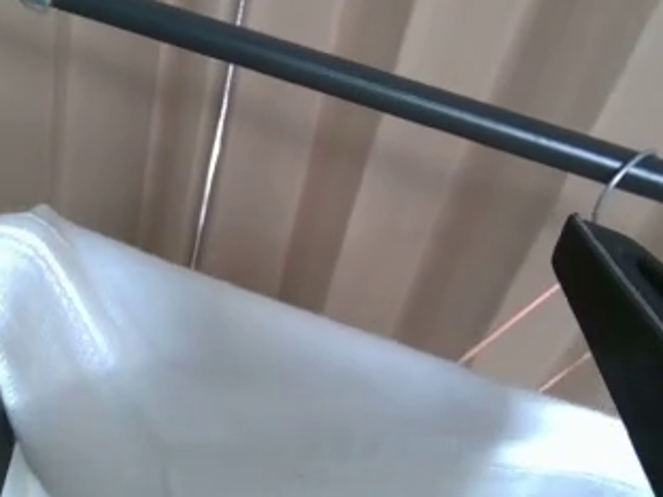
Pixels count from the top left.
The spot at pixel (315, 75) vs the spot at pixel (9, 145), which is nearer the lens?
spot at pixel (315, 75)
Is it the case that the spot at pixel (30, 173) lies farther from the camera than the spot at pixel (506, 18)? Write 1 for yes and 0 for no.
1
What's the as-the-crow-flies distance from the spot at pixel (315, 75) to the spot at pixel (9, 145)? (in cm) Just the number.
57.5
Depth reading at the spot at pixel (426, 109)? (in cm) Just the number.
40.9
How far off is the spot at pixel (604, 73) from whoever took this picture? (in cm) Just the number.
62.4
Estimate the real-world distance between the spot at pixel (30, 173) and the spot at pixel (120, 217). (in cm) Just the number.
12.8
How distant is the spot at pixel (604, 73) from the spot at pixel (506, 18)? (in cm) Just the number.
9.8
